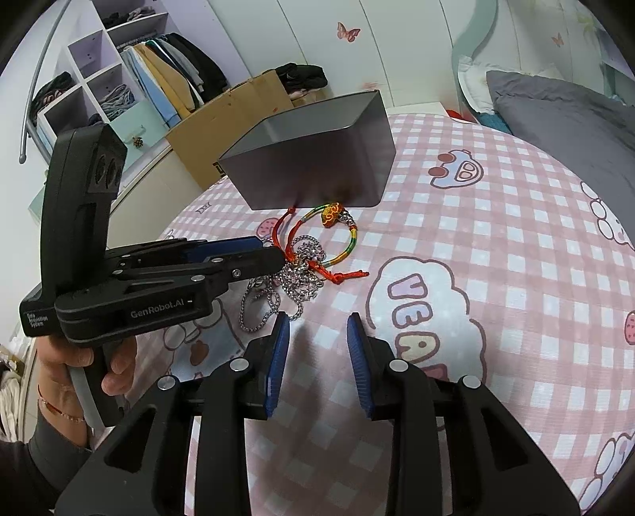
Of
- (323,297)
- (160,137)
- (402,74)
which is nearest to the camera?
(323,297)

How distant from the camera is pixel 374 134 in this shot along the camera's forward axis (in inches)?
6.51

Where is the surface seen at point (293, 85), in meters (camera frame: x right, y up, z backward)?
(-0.108, 0.792, -0.920)

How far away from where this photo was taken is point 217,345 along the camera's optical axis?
0.15m

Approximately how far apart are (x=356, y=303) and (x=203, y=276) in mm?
83

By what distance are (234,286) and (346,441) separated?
13.8cm

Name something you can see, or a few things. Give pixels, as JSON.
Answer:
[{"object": "chains", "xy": [294, 278]}]

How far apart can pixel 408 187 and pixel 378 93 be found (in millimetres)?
90

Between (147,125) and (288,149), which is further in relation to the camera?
(147,125)

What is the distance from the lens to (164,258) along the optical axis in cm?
15.1

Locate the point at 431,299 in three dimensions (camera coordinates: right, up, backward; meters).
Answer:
(0.061, -0.022, -0.120)

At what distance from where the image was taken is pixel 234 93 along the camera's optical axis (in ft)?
2.02

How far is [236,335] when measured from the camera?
0.15 meters

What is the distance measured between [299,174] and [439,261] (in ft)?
0.40

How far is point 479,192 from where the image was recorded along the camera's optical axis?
0.15 meters

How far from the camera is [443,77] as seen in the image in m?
0.88

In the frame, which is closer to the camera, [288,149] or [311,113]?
[288,149]

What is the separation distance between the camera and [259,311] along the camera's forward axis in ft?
0.52
